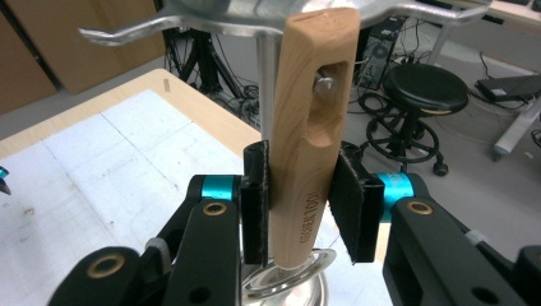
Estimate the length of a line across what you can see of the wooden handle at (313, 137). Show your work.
Real span ≈ 2.1 cm
Edges: (272, 132), (339, 141)
Span in the image = √((339 − 272)² + (141 − 132)²) = 68 px
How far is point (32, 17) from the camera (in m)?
1.43
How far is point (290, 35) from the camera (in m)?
0.07
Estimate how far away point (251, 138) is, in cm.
60.6
